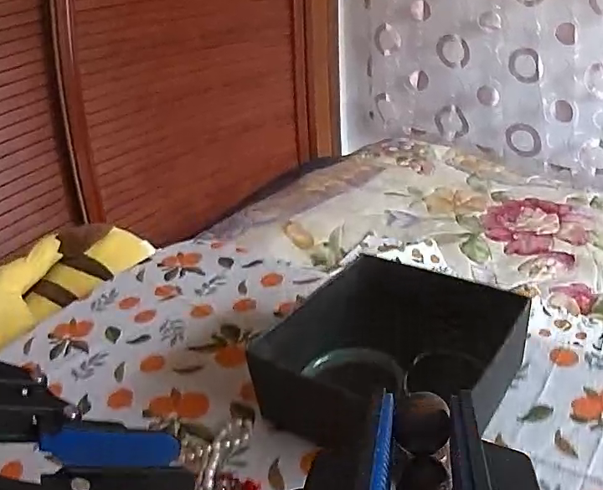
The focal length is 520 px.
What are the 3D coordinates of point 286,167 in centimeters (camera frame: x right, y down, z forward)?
(-4.6, -22.0, 147.9)

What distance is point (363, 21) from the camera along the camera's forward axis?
7.380 feet

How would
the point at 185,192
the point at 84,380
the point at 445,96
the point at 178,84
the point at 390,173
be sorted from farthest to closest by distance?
the point at 445,96, the point at 390,173, the point at 185,192, the point at 178,84, the point at 84,380

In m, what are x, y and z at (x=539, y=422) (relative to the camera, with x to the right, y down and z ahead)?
(0.141, 0.108, 0.274)

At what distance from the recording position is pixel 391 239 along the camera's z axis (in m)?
1.096

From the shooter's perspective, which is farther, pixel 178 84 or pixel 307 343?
pixel 178 84

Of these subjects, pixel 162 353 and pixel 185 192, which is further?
pixel 185 192

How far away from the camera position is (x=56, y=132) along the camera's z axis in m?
0.926

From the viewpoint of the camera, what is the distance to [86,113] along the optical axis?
935 millimetres

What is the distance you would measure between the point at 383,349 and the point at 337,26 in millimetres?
2286

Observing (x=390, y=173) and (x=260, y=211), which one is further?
(x=390, y=173)

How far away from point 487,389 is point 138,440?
17.8 cm

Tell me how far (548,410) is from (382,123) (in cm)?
224.1

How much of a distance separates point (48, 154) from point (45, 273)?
362mm

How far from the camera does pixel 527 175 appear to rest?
1373mm

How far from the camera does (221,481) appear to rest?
265 millimetres

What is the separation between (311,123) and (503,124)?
0.996m

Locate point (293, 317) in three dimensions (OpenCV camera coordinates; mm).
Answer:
(-5, 45, 318)

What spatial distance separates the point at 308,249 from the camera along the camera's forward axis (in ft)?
3.359

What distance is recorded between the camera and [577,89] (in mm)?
1776

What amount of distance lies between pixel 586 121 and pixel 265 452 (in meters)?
2.003

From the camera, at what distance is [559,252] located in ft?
3.217

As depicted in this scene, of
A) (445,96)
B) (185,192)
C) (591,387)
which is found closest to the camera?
(591,387)
